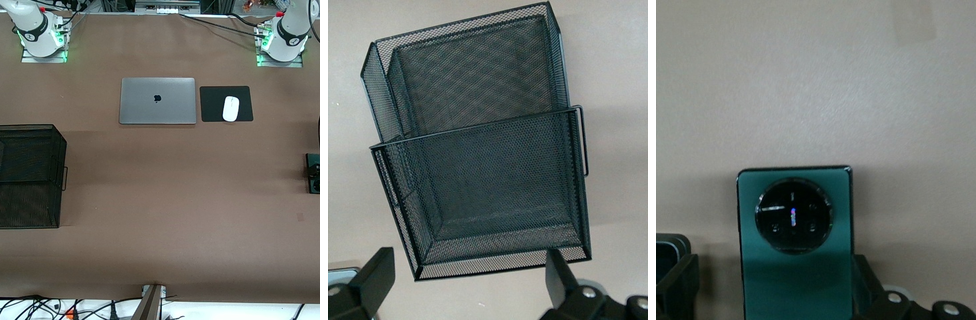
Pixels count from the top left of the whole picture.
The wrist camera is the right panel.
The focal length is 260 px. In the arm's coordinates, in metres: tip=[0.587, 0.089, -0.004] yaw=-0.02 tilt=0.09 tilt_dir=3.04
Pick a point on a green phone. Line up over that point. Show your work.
Green phone: at (796, 267)
Where the gripper would land: (774, 260)
Error right in the picture ≈ 0.015 m
Error up in the picture ≈ 0.004 m
Picture right, in the arm's axes = (cos(yaw), sin(yaw)) = (cos(-0.02), sin(-0.02)) = (1.000, -0.020)
Picture up, in the arm's axes = (-sin(yaw), cos(yaw)) = (0.020, 1.000)
Move = error right × picture right + error up × picture up = 0.015 × (1.000, -0.020) + 0.004 × (0.020, 1.000) = (0.015, 0.004) m
Goal = tip + move = (0.587, 0.089) + (0.015, 0.004) = (0.602, 0.093) m
Length of the move = √(0.015² + 0.004²) = 0.016 m
Lined up to begin with (within 0.02 m)? 0.016 < 0.02, so yes
